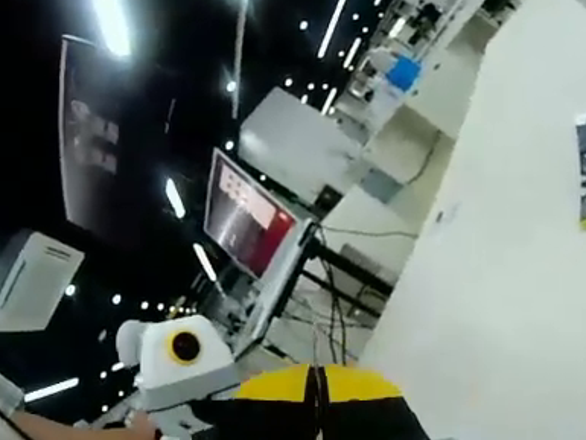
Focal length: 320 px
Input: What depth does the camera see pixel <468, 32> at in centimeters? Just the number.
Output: 230.3
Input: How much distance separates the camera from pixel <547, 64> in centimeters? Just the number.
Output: 37.4
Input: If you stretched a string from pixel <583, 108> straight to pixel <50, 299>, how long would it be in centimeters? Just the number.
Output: 336.1
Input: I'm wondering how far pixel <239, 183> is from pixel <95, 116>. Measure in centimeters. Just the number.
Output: 38.3
